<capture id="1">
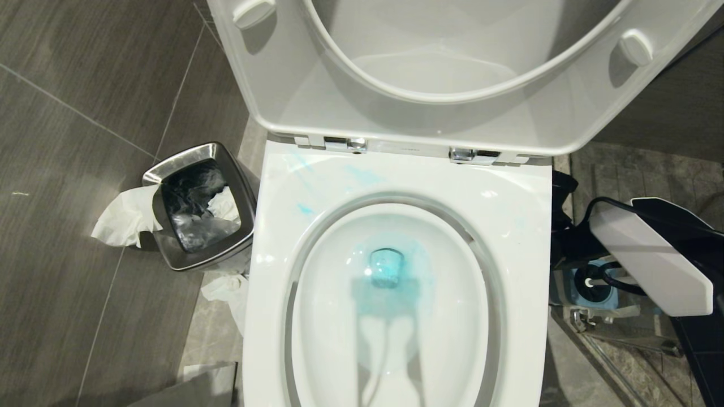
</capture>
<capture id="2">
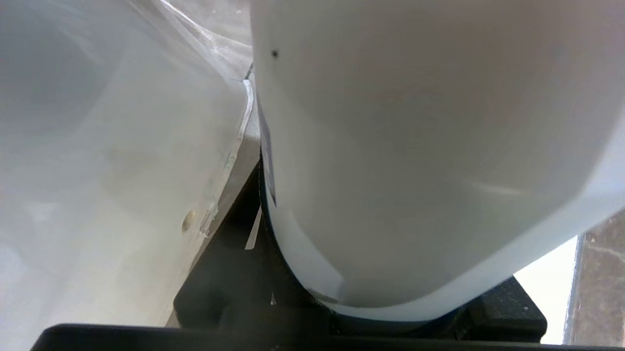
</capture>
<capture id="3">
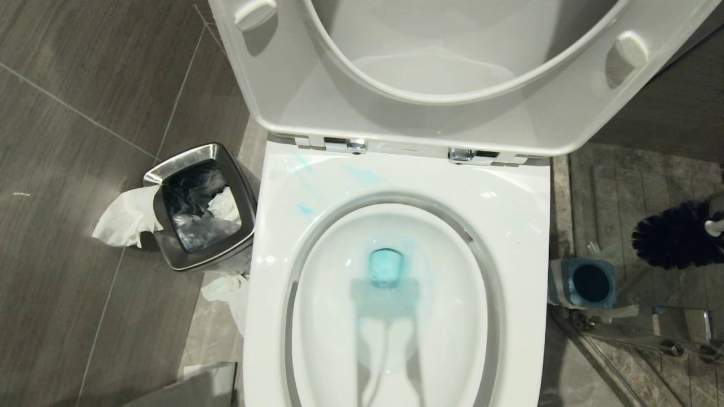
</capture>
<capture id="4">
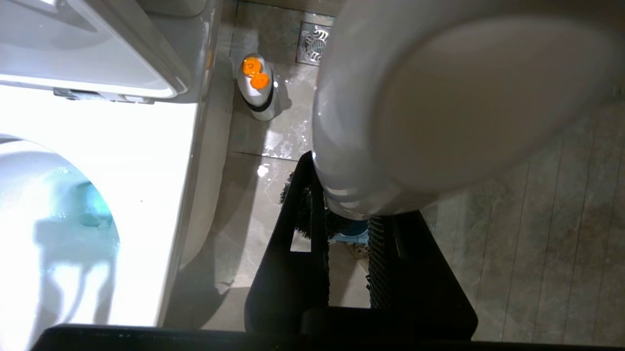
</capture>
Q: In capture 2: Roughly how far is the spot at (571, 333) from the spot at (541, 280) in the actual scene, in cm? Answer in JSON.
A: {"answer_cm": 4.3}
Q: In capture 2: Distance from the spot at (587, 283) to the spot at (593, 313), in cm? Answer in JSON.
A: {"answer_cm": 2.3}
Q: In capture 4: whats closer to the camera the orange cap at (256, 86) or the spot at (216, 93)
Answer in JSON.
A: {"answer": "orange cap at (256, 86)"}
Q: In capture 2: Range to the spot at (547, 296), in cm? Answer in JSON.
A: {"answer_cm": 25.7}
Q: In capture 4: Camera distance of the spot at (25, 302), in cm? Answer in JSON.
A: {"answer_cm": 46.9}
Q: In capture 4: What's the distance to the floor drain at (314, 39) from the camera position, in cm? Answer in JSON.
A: {"answer_cm": 78.3}
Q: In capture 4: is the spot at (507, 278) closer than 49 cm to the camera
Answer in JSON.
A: {"answer": false}
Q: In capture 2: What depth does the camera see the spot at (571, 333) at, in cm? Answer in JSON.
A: {"answer_cm": 25.0}
